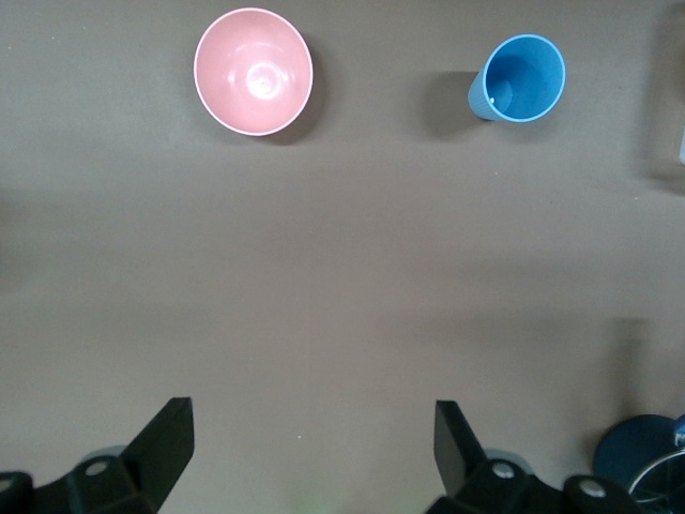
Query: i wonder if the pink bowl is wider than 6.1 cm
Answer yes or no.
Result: Yes
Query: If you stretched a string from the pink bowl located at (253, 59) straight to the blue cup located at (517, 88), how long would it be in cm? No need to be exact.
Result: 32
